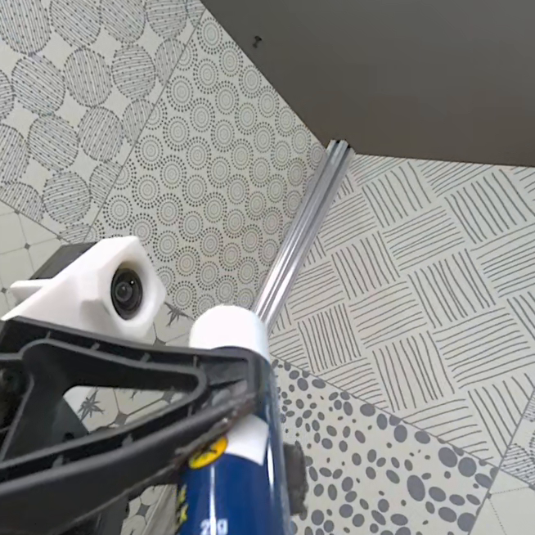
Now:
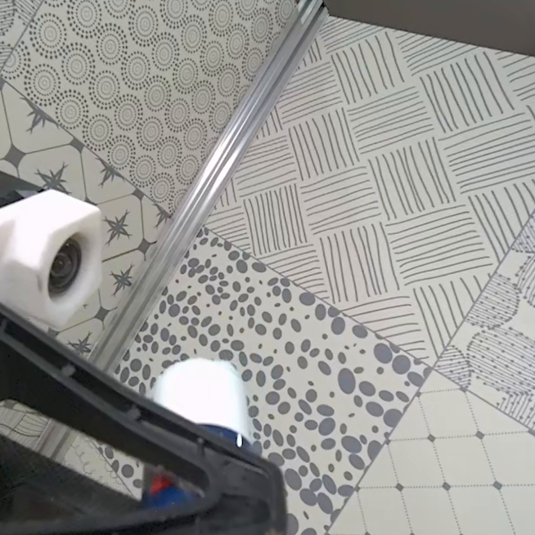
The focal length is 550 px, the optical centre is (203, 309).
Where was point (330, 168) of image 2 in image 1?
[373, 286]
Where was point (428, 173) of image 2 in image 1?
[465, 281]
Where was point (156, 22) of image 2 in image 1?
[205, 186]
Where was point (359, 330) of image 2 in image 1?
[421, 436]
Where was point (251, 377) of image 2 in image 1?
[323, 492]
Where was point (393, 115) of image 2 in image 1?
[426, 233]
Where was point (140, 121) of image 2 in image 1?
[198, 267]
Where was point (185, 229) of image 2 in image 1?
hidden
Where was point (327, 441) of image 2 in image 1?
out of view
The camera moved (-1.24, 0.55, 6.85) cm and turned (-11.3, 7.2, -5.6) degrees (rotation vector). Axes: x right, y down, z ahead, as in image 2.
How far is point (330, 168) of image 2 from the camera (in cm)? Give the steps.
Same point in image 1: (373, 286)
Lens distortion: small, but non-square pixels can throw off triangulation
Depth by eye ≈ 71.7 cm
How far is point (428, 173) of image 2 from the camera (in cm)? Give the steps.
Same point in image 1: (465, 281)
Lens distortion: small, but non-square pixels can throw off triangulation
Depth by eye ≈ 63.4 cm
